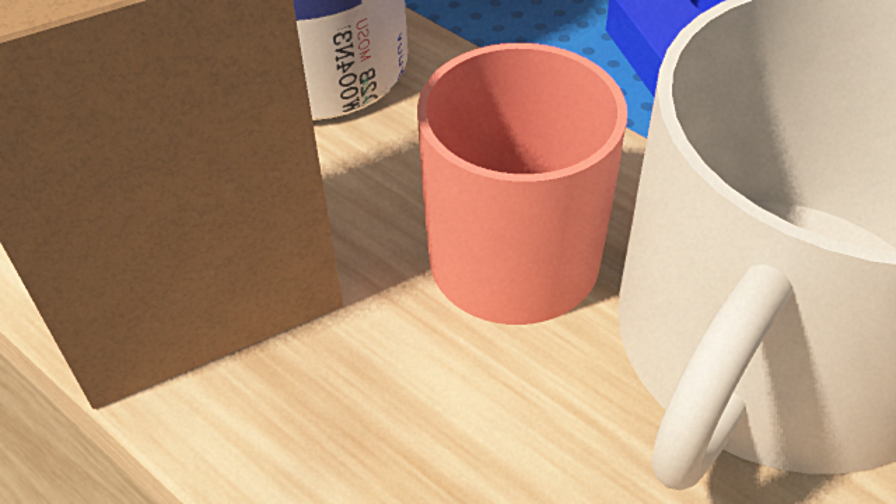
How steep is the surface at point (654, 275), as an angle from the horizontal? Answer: 90 degrees
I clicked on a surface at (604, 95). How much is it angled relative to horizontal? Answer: 89 degrees
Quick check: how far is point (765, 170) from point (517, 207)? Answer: 9.2 cm
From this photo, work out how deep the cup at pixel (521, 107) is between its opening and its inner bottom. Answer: 5.1 cm
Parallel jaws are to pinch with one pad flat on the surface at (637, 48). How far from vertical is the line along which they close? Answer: 90 degrees
